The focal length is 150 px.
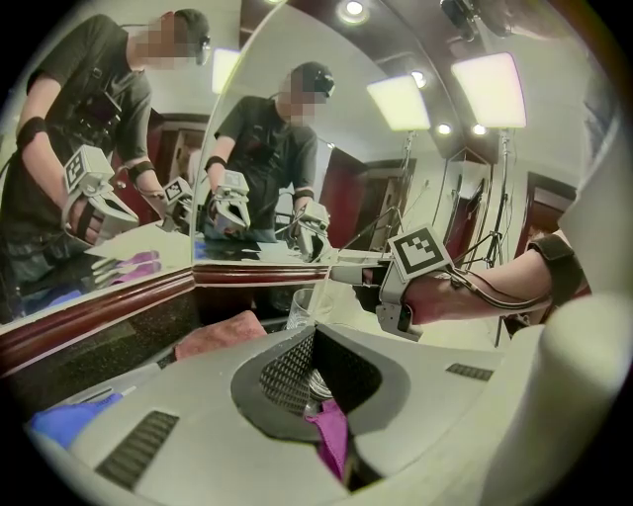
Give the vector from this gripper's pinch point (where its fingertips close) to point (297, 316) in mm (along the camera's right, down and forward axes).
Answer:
(-35, 65, 143)

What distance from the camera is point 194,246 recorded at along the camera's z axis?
188 mm

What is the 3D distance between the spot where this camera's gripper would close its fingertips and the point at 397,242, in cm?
15.5

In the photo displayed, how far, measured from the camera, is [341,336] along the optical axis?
0.284 feet

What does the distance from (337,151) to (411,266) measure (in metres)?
2.031

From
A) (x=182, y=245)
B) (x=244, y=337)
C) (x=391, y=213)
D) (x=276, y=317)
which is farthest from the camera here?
(x=391, y=213)

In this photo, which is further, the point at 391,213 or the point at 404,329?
the point at 391,213

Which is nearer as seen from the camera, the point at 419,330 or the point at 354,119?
the point at 419,330

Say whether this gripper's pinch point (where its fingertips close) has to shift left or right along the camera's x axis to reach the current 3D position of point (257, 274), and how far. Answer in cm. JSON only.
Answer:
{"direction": "left", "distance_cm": 10.4}

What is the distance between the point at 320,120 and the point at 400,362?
7.023 feet

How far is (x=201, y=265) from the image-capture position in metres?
0.199

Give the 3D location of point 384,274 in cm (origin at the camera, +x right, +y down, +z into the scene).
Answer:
(11.1, 3.7, 21.6)

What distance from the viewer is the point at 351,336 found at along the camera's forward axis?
87mm

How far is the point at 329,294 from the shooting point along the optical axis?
1.187 ft

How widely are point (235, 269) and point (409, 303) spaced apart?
10.82 inches

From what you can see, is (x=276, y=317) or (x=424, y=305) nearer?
(x=424, y=305)

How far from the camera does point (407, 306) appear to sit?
0.186 m

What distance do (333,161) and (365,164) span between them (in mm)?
552

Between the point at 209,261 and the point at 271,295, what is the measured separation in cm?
13.3

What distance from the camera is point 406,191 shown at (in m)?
1.495

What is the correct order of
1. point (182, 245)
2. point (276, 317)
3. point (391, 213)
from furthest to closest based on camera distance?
point (391, 213), point (276, 317), point (182, 245)

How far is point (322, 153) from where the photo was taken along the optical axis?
1693mm

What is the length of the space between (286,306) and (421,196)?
1764mm

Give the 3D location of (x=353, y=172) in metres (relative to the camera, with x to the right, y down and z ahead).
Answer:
(0.570, -1.091, 1.889)

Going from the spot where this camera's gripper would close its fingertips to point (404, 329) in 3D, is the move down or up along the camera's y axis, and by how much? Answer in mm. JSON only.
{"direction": "down", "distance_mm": 61}

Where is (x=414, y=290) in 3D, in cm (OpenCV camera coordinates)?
(14.3, 5.5, 18.1)

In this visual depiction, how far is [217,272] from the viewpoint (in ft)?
0.700
